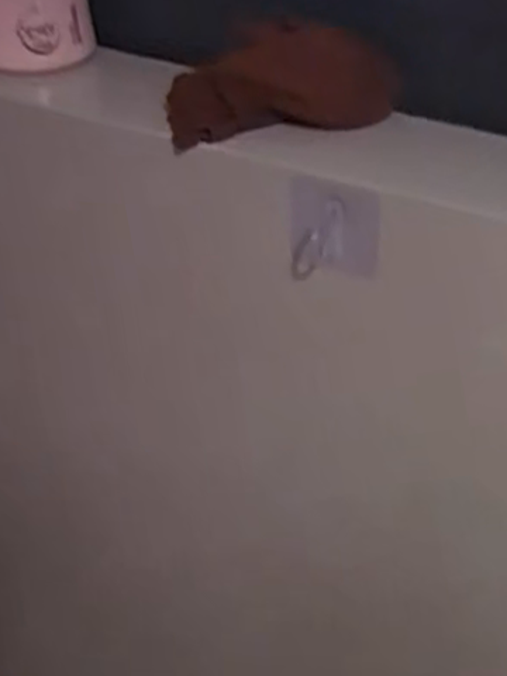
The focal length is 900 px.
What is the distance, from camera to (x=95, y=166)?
0.736 m

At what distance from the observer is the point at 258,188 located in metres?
0.641

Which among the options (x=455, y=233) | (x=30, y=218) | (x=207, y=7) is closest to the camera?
(x=455, y=233)

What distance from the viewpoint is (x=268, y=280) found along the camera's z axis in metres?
0.706

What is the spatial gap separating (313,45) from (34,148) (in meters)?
0.246

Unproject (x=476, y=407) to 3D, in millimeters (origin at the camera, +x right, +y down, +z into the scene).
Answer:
(171, 53, 679)

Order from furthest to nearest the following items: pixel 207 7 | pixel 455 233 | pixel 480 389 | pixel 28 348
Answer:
pixel 28 348 > pixel 207 7 > pixel 480 389 > pixel 455 233

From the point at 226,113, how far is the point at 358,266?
149 millimetres

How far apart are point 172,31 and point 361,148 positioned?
202 mm

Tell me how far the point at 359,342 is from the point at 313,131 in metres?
0.156

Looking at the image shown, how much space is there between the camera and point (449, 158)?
25.35 inches

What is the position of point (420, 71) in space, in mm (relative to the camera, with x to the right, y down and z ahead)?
(121, -189, 673)

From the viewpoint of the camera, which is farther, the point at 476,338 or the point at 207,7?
the point at 207,7

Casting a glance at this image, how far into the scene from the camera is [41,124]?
0.724m

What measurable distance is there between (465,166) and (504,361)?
137 millimetres

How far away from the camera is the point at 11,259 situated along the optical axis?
2.972 ft

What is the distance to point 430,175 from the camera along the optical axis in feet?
2.049

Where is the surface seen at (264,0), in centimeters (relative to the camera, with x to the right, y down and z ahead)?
(0.9, -26.0, 74.3)

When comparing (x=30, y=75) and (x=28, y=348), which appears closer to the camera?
(x=30, y=75)

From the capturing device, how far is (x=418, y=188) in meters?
0.616

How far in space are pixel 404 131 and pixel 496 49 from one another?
82 millimetres

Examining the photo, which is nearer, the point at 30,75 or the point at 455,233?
the point at 455,233

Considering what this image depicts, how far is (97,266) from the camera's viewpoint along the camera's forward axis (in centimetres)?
84.0
